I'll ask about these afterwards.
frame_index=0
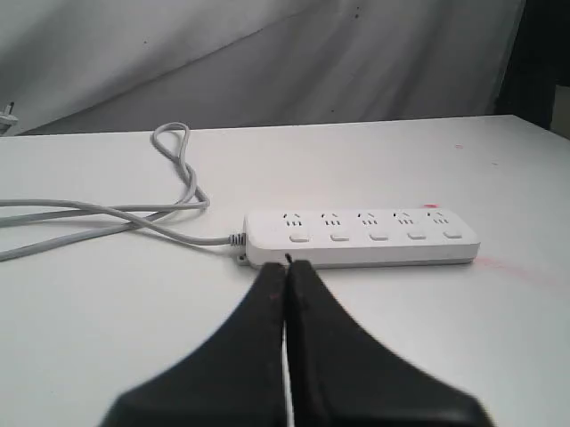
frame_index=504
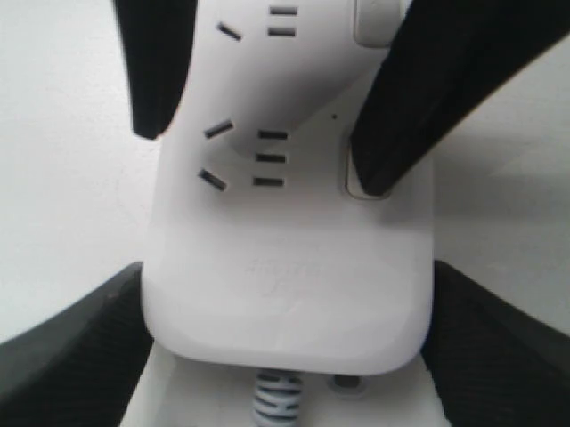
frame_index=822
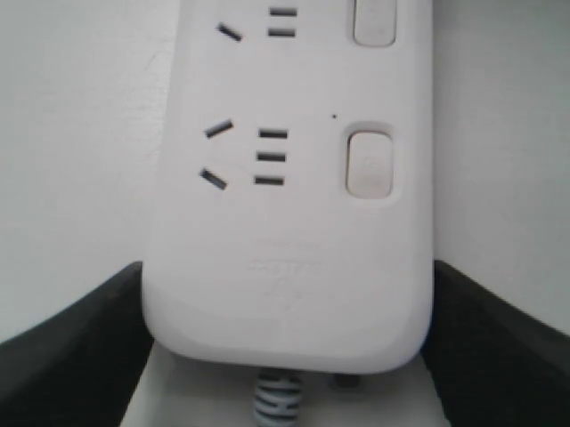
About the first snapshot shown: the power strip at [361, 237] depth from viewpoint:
43.2 centimeters
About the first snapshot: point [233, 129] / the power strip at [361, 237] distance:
34.3 centimeters
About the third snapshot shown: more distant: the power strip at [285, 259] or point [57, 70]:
point [57, 70]
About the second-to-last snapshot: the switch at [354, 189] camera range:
10.2 centimeters
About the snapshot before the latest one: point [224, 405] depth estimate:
12.7 centimeters
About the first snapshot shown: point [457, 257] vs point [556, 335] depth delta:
6.5 centimeters
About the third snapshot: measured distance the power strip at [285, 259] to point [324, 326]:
1.8 centimeters
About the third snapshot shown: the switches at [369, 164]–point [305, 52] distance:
3.5 centimeters
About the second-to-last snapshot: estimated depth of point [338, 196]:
10.2 centimeters
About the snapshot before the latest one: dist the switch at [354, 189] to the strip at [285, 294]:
2.9 centimeters
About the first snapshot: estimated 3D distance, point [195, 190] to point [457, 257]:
30.0 centimeters
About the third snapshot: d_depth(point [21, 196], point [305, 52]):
2.7 centimeters
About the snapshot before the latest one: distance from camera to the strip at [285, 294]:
9.8 centimeters
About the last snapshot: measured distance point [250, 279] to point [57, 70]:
10.8 centimeters
